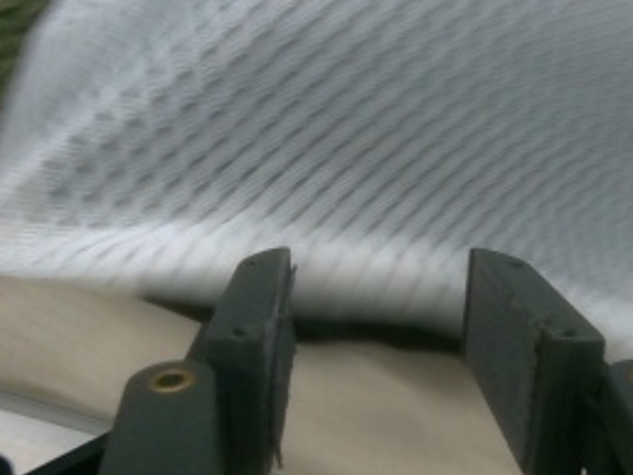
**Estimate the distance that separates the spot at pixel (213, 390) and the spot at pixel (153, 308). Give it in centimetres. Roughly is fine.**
14 centimetres

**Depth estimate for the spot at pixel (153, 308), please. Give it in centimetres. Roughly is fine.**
20 centimetres

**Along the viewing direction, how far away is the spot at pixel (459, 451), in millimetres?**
166 millimetres

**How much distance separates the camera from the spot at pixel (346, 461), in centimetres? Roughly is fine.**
16 centimetres

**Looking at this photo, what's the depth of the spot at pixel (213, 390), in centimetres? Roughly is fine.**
7 centimetres

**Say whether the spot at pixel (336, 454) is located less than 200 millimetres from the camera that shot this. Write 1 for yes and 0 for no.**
1

